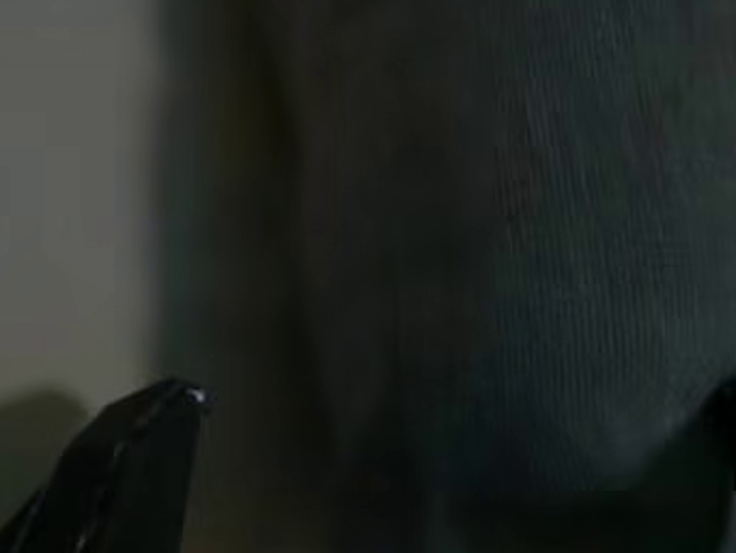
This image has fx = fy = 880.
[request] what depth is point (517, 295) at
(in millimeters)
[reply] Around 96 millimetres
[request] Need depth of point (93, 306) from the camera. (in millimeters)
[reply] Around 130 millimetres
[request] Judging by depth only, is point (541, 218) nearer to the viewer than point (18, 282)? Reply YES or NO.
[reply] YES
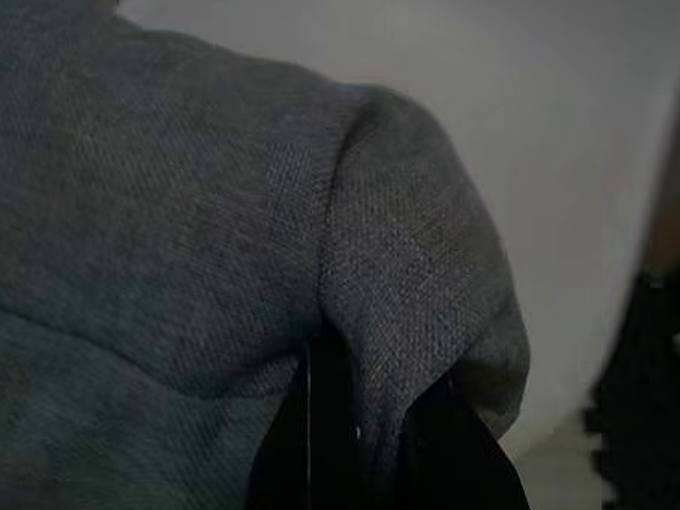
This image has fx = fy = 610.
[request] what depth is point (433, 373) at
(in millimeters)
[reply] Around 81 millimetres
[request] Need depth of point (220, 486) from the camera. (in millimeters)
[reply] Around 95 millimetres
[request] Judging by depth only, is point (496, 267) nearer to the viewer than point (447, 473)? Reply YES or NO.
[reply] NO
